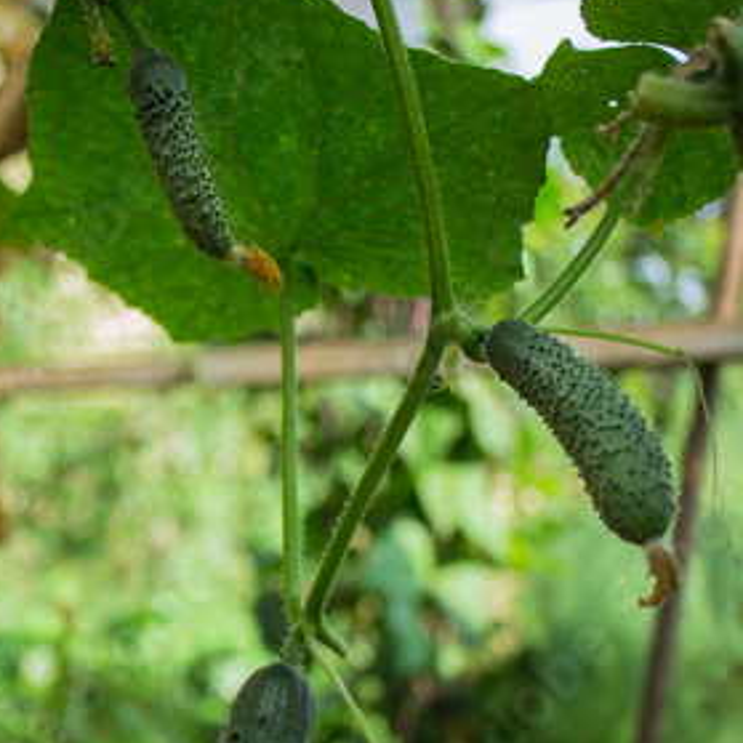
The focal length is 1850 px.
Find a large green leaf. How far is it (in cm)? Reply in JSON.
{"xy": [270, 142], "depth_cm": 49.8}
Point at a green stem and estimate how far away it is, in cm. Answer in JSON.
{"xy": [408, 110], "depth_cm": 40.9}
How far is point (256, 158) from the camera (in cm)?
50.1
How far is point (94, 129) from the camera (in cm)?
50.0
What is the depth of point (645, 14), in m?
0.47
